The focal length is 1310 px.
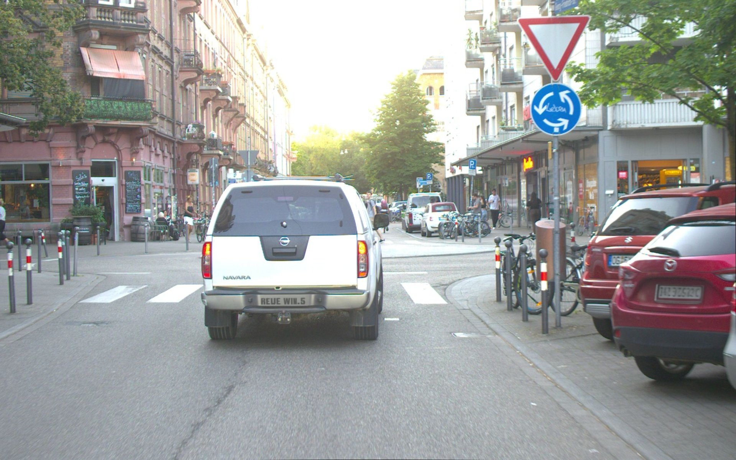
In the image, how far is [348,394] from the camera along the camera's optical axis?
33.9 ft

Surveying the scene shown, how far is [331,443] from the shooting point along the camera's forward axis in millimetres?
8238

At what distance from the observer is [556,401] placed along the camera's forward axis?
10050 millimetres

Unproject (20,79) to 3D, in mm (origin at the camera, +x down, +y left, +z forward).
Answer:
(-4915, 11711, 44519)

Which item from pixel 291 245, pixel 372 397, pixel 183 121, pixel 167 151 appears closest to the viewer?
pixel 372 397

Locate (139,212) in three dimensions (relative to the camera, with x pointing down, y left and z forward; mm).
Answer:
(-480, 8638, 50115)

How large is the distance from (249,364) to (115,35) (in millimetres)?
38934

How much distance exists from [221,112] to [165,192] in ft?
85.0

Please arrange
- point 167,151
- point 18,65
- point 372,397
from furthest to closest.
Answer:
point 167,151 → point 18,65 → point 372,397

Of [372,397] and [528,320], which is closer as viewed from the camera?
[372,397]

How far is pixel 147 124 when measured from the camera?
4984 cm

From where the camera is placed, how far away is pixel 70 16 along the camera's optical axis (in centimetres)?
4484

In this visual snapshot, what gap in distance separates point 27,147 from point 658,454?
4307cm

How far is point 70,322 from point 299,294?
169 inches

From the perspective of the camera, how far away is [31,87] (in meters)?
42.2

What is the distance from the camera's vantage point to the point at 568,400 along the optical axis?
401 inches

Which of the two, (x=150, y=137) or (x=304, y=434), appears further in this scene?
(x=150, y=137)

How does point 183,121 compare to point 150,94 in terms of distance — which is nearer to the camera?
point 150,94

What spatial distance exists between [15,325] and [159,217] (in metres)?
34.3

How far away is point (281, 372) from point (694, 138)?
32.8 m

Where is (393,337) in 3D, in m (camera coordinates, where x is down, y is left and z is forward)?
(1.24, -0.31, 14.71)

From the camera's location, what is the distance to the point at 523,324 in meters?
15.7

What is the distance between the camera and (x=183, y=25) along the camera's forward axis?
200ft
